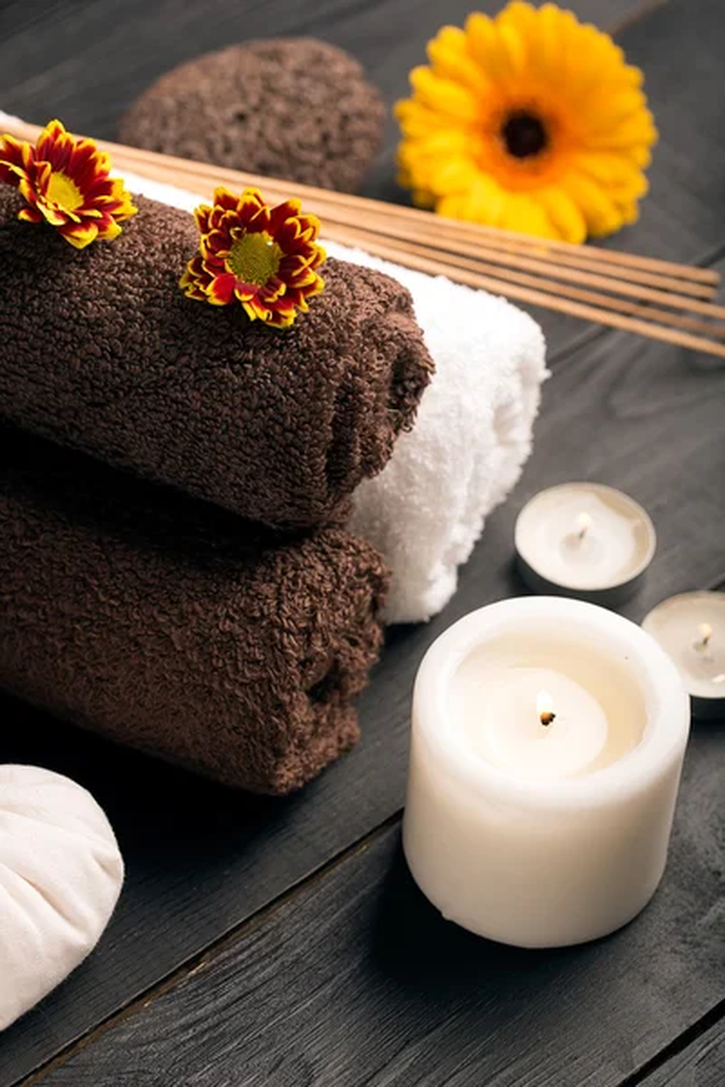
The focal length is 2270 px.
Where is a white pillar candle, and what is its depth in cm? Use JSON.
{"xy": [544, 770], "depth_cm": 62.9}
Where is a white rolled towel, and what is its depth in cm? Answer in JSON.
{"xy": [443, 432], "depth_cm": 68.8}
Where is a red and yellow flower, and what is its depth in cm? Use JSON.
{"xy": [256, 258], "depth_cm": 62.8}
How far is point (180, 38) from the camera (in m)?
0.927
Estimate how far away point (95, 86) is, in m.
0.907
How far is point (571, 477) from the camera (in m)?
0.784
